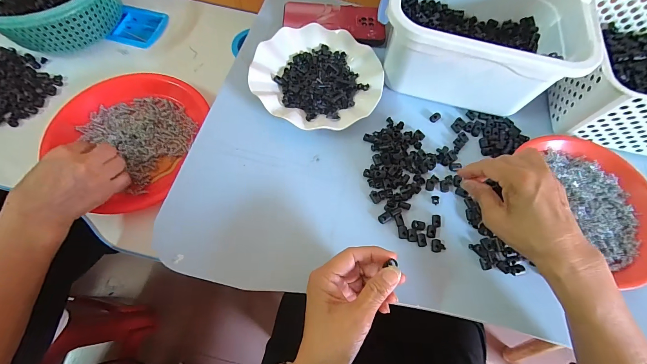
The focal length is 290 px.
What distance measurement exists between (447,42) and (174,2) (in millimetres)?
549

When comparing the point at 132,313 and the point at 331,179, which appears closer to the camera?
the point at 331,179

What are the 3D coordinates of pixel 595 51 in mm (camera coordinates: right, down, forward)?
(314, -150, 339)

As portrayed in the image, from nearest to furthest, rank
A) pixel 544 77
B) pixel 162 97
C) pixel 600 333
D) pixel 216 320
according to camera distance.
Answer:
pixel 600 333 → pixel 544 77 → pixel 162 97 → pixel 216 320

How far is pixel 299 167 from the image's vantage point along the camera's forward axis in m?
0.385

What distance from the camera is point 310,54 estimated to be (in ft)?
1.449

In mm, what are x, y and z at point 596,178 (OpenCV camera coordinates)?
(361, -5, 390)

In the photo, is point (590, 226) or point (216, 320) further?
point (216, 320)

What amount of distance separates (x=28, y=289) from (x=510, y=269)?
52.6 cm

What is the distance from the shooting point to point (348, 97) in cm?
41.8

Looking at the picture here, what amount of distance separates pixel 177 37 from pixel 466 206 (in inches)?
21.85

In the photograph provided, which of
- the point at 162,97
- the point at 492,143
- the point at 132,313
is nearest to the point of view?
the point at 492,143

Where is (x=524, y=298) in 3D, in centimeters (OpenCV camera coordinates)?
(22.9, 13.3, 33.6)

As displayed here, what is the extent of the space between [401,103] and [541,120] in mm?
225

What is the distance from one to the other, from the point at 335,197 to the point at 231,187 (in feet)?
0.421

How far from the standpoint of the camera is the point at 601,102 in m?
0.356

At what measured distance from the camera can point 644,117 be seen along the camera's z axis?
35.4cm

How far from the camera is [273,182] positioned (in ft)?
1.227

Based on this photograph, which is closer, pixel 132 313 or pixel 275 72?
pixel 275 72

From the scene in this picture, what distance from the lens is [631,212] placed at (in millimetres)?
374

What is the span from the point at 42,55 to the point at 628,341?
840 mm

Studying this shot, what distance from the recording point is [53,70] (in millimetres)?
487

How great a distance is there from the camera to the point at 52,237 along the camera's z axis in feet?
1.039
